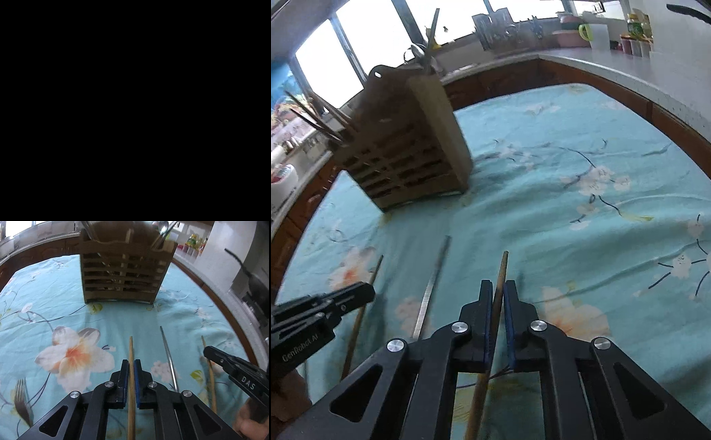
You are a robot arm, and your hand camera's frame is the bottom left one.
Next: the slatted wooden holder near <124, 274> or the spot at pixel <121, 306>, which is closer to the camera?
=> the slatted wooden holder near <124, 274>
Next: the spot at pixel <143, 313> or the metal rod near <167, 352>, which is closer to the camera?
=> the metal rod near <167, 352>
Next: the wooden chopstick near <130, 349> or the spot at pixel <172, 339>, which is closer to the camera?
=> the wooden chopstick near <130, 349>
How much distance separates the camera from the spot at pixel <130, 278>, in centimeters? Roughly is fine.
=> ~18 cm
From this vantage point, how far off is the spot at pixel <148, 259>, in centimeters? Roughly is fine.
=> ~15 cm
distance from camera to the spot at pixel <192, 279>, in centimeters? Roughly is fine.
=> ~45 cm
